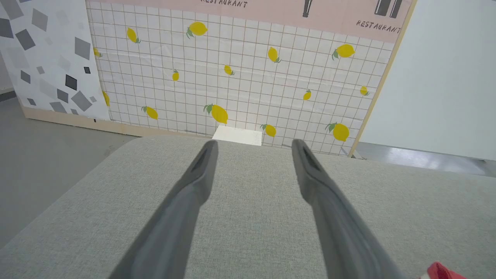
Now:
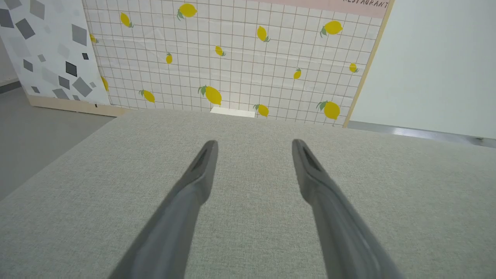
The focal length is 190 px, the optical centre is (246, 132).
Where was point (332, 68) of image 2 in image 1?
[342, 90]
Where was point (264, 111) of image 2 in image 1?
[272, 131]
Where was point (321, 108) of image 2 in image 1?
[330, 130]
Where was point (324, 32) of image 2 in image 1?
[335, 55]
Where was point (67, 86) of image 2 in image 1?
[66, 100]
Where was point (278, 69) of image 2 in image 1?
[288, 90]
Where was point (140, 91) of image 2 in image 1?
[143, 107]
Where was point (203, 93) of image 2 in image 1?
[209, 111]
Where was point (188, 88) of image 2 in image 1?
[193, 106]
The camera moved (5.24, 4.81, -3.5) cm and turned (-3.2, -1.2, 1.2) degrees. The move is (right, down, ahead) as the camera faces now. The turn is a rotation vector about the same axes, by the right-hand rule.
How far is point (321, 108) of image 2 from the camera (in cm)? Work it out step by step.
In image 1: (330, 130)
Lens distortion: small
Without the rotation = (330, 130) rotated by (3.2, 1.2, -1.2) degrees = (335, 117)
Parallax in x = 335 − 321 = 14 px
Pixels from centre = 335 − 246 = 89 px
Depth = (focal length × move right − pixels from centre × move ahead) / parallax = (190 × 5.24 − 89 × (-3.5)) / 14 = (995.6 − (-311.5)) / 14 = 1307.1 / 14 = 93.4 cm
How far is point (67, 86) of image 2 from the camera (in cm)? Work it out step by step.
In image 1: (66, 100)
Lens distortion: too large to triangulate
Estimated depth ≈ 101.0 cm
